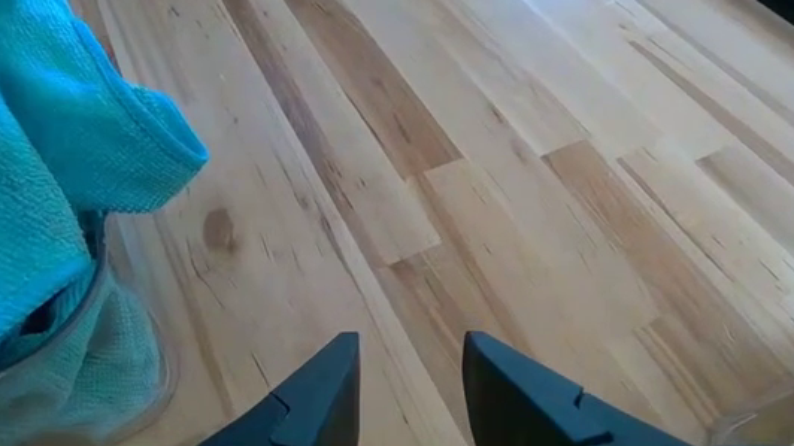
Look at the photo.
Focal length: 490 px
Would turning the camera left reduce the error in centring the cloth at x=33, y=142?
yes
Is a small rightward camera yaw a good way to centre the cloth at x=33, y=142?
no
